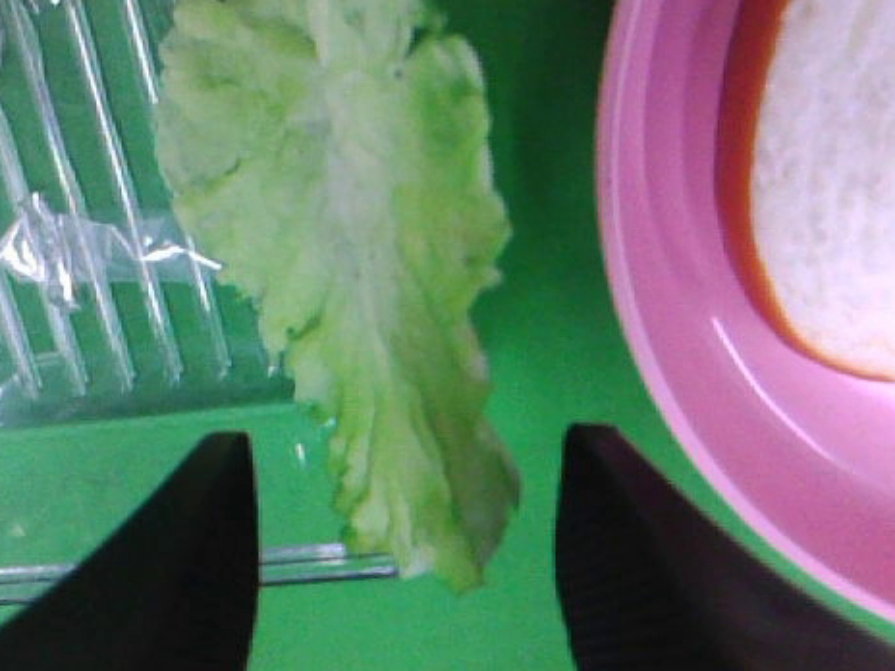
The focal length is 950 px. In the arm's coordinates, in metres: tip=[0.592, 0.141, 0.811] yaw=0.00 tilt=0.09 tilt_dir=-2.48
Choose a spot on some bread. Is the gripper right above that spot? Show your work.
Bread: pixel (870, 149)
Where the gripper would land: (423, 247)
Gap right in the picture ≈ 0.072 m
Gap up in the picture ≈ 0.031 m
Picture right, in the arm's axes = (cos(yaw), sin(yaw)) = (cos(0.00), sin(0.00)) = (1.000, 0.000)
Picture up, in the arm's axes = (-sin(yaw), cos(yaw)) = (0.000, 1.000)
Move = gap right × picture right + gap up × picture up = 0.072 × (1.000, 0.000) + 0.031 × (0.000, 1.000) = (0.072, 0.031) m
New position = tip + move = (0.592, 0.141) + (0.072, 0.031) = (0.664, 0.172) m
Length of the move = √(0.072² + 0.031²) = 0.078 m
Lined up (within 0.02 m)? 0.078 ≥ 0.02, so no
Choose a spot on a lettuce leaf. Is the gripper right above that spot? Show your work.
Lettuce leaf: pixel (278, 105)
Where the gripper would land: (423, 247)
Gap right in the picture ≈ -0.026 m
Gap up in the picture ≈ 0.032 m
Picture right, in the arm's axes = (cos(yaw), sin(yaw)) = (cos(0.00), sin(0.00)) = (1.000, 0.000)
Picture up, in the arm's axes = (-sin(yaw), cos(yaw)) = (0.000, 1.000)
Move = gap right × picture right + gap up × picture up = -0.026 × (1.000, 0.000) + 0.032 × (0.000, 1.000) = (-0.026, 0.032) m
New position = tip + move = (0.592, 0.141) + (-0.026, 0.032) = (0.566, 0.173) m
Length of the move = √((-0.026)² + 0.032²) = 0.041 m
Lined up (within 0.02 m)? 0.041 ≥ 0.02, so no
